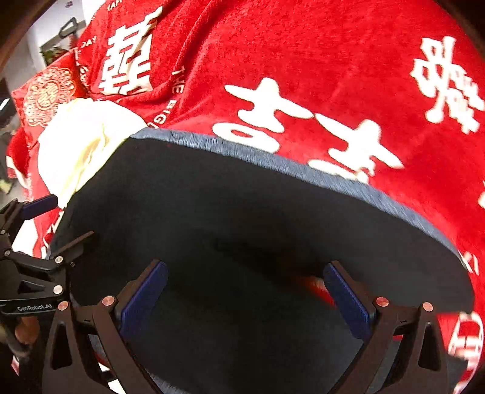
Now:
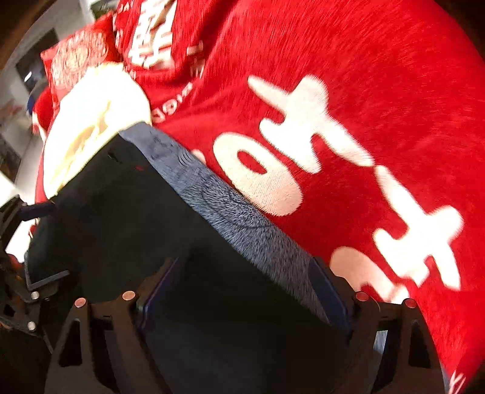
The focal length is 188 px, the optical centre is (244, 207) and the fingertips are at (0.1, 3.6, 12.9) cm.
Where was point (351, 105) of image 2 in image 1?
[293, 88]
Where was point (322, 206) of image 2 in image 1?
[292, 145]
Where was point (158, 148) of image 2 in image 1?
[176, 134]
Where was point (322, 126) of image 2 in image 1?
[279, 104]
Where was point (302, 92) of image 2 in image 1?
[263, 88]
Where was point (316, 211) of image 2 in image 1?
[289, 147]
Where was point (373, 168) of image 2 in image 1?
[313, 116]
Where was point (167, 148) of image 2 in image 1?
[183, 134]
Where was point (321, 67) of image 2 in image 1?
[272, 71]
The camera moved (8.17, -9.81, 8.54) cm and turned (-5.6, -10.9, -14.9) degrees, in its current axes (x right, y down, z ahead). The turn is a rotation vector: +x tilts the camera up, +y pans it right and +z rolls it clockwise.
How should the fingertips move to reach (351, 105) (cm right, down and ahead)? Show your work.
Match in image 1: (293, 88)
Lens distortion: too large to triangulate
Depth by eye ≈ 13.5 cm
Right of the camera ≈ 10.1 cm
Down from the camera ≈ -9.5 cm
From the fingertips = (right, down, depth) - fingertips = (10.1, -9.5, 13.5) - (0.1, 3.6, 12.9) = (10.0, -13.1, 0.6) cm
Between the fingers? no
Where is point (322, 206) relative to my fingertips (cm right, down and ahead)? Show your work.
Match in image 1: (292, 145)
Lens distortion: too large to triangulate
Depth by eye ≈ 17.3 cm
Right of the camera ≈ 7.7 cm
Down from the camera ≈ -0.1 cm
From the fingertips = (right, down, depth) - fingertips = (7.7, -0.1, 17.3) - (0.1, 3.6, 12.9) = (7.6, -3.7, 4.4) cm
Between the fingers? no
